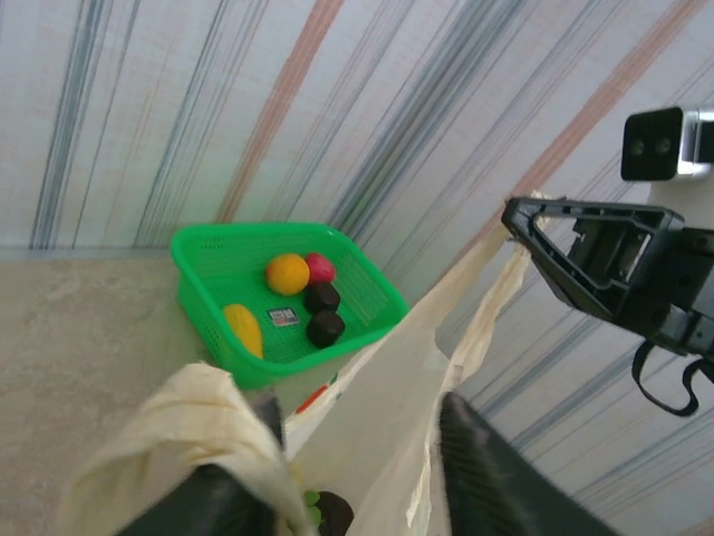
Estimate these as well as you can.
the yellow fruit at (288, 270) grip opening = 7.4 centimeters.
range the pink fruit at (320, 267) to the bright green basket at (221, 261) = 17.9 centimeters.
